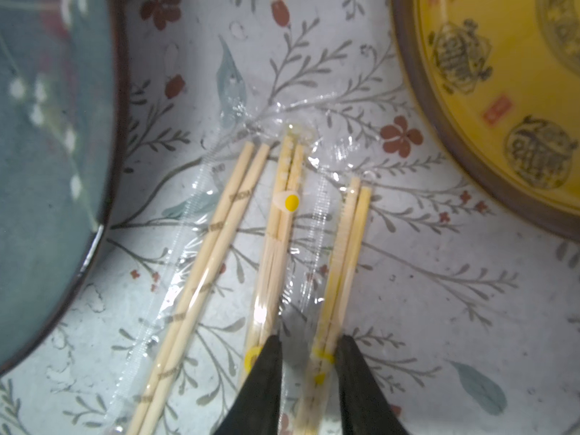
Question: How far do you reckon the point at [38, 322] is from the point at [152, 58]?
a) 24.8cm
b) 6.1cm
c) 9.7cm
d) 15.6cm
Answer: c

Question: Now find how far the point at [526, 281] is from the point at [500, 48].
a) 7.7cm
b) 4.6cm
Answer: a

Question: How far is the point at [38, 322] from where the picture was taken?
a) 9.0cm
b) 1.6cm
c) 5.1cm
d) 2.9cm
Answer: a

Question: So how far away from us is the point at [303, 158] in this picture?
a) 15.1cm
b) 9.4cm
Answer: b

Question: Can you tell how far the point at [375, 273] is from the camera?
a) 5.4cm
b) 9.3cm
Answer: b

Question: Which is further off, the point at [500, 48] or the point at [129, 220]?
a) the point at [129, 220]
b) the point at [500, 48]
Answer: a

